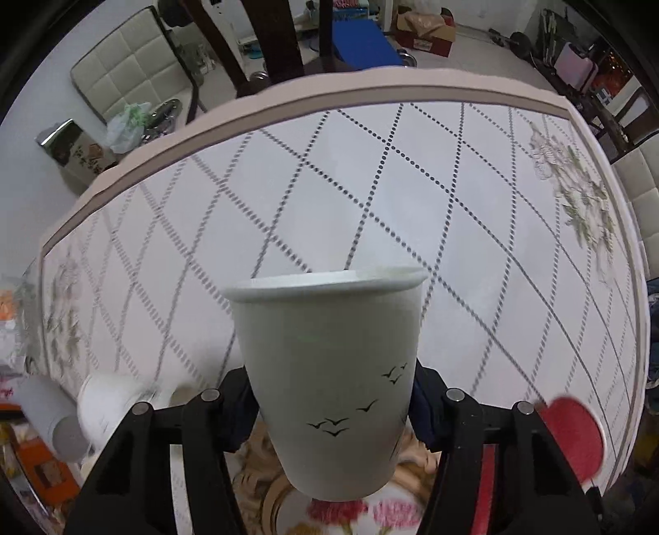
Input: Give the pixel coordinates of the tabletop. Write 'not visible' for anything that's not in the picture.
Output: (370,197)
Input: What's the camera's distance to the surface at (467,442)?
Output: 5.3 cm.
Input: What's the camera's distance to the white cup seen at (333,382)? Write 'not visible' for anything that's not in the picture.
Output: 6.9 cm.
